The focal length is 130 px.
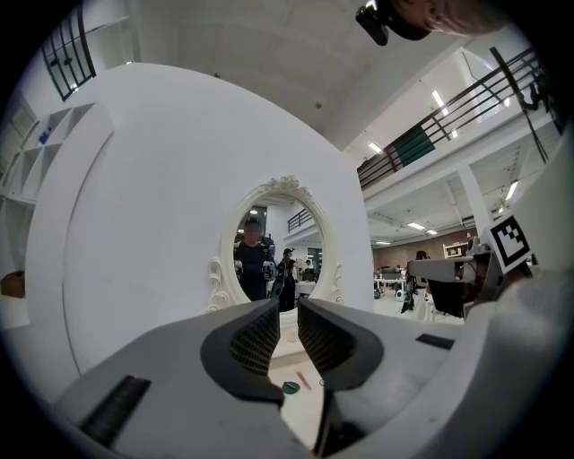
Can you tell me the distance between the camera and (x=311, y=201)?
2.321 feet

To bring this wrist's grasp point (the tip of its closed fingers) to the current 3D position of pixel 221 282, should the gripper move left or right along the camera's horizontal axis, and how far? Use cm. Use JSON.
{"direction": "left", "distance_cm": 26.4}

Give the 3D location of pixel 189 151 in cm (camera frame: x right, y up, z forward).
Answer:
(-50.2, 39.2, 53.7)

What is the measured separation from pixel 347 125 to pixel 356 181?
4.175 metres

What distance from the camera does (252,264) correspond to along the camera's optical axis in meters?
0.567

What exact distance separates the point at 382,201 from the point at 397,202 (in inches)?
16.82

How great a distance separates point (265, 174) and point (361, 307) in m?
0.969

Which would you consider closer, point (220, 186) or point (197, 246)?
point (197, 246)

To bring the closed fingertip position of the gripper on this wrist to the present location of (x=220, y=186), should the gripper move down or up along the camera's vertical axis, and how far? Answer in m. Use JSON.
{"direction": "up", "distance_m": 0.250}

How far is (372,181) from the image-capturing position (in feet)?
9.801

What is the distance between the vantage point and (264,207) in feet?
2.111

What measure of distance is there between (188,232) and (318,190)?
704 millimetres

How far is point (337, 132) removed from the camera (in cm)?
398.0

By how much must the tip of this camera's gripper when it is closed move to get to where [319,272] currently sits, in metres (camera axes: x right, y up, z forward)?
(0.155, -0.174, 0.574)

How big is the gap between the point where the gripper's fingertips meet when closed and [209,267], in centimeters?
48.6

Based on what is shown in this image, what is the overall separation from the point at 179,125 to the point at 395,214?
4.834 meters

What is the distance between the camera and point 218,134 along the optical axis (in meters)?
0.621

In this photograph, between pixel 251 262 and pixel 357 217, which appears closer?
pixel 251 262

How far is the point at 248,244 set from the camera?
581mm

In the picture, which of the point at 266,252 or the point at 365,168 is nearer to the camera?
the point at 266,252

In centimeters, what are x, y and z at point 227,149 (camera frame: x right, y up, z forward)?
(-32.7, 42.5, 62.0)

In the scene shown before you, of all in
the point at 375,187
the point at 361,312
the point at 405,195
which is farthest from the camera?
the point at 375,187

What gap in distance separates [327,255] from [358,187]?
694 mm

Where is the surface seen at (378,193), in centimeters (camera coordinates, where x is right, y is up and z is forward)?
(208.7, 83.5, 274.0)

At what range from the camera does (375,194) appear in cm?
277.5

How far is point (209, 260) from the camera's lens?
0.475 metres

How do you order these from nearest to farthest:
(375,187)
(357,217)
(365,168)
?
(357,217)
(375,187)
(365,168)
